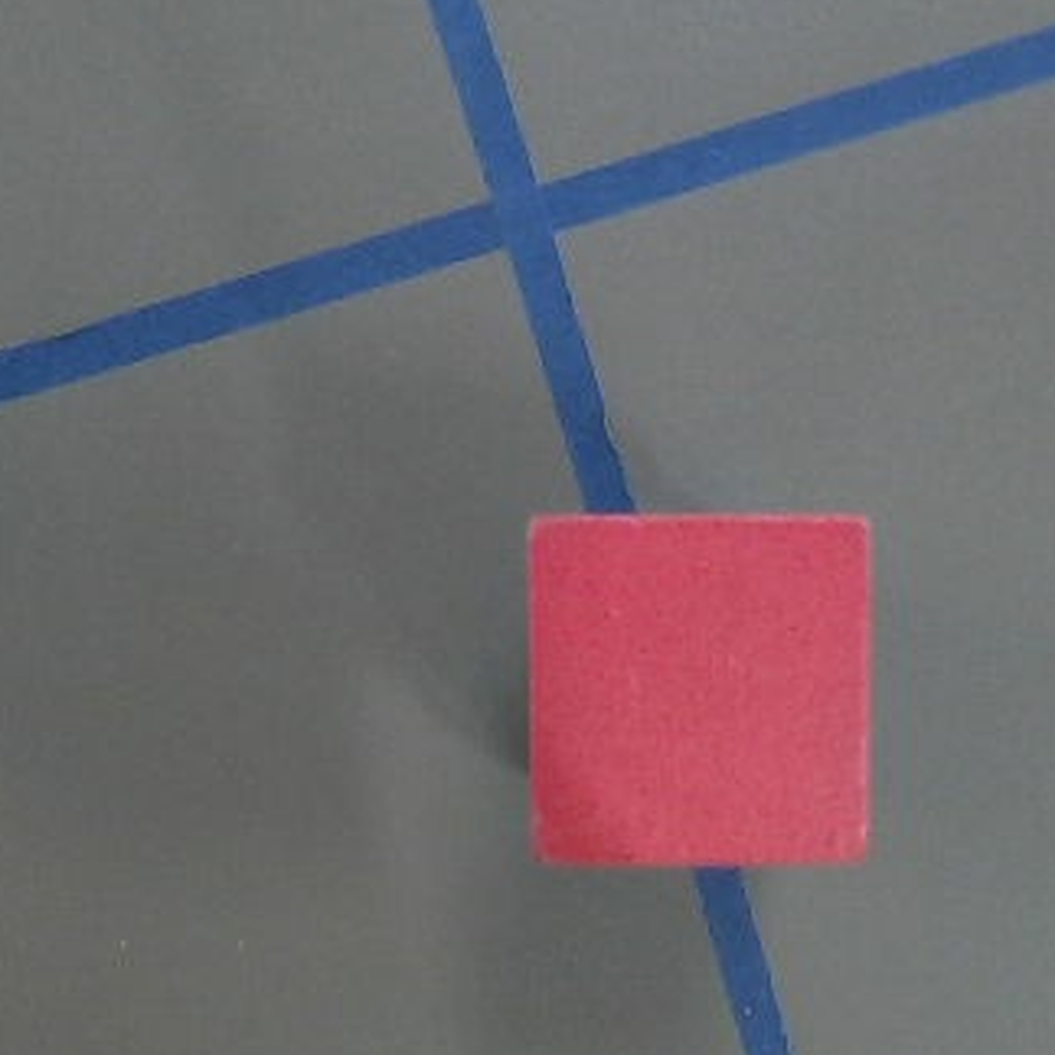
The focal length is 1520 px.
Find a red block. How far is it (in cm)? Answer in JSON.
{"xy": [703, 645], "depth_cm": 22.4}
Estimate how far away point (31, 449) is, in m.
0.311
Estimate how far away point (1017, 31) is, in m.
0.311
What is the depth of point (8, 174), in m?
0.307
